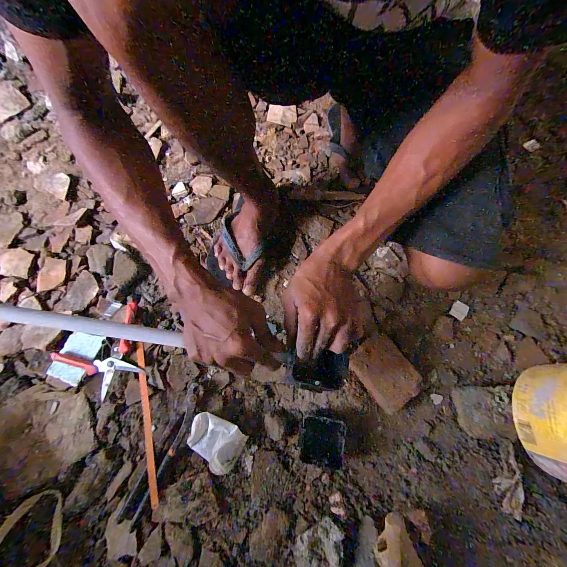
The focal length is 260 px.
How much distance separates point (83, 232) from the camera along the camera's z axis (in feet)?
1.910

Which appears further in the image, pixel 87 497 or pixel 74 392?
pixel 74 392

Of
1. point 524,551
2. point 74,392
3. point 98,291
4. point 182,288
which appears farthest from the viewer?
point 98,291

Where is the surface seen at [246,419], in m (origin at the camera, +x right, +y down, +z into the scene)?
(-0.065, 0.238, 0.457)

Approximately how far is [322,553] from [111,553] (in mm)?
318

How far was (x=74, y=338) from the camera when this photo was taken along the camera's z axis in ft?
1.641

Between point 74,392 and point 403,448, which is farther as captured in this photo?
point 74,392

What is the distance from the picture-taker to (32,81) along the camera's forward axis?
0.753 meters

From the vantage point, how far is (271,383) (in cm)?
47.5

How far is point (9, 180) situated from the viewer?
646 mm

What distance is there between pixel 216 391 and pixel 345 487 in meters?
0.261

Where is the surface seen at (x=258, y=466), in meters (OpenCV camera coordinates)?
(-0.041, 0.300, 0.429)

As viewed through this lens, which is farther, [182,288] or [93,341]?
[93,341]

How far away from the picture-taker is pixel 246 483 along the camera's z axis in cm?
42.2

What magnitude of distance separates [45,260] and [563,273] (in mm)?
1055

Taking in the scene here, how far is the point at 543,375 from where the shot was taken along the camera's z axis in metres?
0.383

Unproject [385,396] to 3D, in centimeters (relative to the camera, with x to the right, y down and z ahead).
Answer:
(16.3, 18.1, 41.9)

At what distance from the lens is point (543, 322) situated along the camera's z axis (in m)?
0.486

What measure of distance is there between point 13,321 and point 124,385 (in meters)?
0.277

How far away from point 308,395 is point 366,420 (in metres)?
0.106

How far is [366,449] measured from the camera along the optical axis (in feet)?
1.429

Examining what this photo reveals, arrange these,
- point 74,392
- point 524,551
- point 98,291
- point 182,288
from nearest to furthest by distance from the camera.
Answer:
1. point 182,288
2. point 524,551
3. point 74,392
4. point 98,291

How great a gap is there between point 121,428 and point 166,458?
0.104 meters
